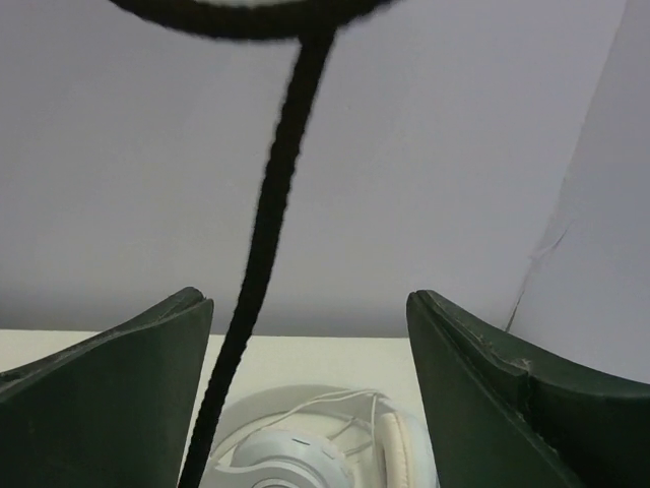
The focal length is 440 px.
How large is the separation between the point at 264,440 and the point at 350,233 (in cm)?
30.9

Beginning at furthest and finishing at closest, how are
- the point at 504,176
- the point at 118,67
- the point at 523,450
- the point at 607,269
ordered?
1. the point at 504,176
2. the point at 607,269
3. the point at 118,67
4. the point at 523,450

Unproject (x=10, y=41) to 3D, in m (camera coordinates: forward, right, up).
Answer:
(0.404, -0.296, 0.191)

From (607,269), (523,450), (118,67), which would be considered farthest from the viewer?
(607,269)

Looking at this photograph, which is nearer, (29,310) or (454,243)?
(29,310)

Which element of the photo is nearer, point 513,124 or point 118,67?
point 118,67

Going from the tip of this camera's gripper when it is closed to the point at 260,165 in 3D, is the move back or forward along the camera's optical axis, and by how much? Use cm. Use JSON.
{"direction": "forward", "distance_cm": 35.6}

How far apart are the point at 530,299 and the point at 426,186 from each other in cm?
24.9

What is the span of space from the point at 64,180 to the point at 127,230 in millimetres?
82

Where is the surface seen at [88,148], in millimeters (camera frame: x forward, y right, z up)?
(456, -248, 100)

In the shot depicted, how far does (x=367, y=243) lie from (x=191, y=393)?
1.532 feet

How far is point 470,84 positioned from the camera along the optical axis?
0.526 m

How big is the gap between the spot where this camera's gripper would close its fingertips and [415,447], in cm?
23.1

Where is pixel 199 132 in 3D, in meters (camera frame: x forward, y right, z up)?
(0.476, -0.136, 0.121)

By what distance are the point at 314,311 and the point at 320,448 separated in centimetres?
29.5

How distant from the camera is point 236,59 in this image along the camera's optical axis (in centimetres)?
45.6

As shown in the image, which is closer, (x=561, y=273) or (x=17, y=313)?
(x=17, y=313)

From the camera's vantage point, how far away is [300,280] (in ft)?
1.886

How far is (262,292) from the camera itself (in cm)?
57.2

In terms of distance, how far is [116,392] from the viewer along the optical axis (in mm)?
77

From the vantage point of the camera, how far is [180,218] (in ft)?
1.663

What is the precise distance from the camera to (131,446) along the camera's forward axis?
83 mm

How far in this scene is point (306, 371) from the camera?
1.646 ft

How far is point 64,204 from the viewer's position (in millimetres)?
472

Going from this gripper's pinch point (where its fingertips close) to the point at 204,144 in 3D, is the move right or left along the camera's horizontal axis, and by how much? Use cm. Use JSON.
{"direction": "left", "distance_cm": 12.7}

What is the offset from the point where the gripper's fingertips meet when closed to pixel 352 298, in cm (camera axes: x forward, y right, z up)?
(45.6, 4.3, -5.6)

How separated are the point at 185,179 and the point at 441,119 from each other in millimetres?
310
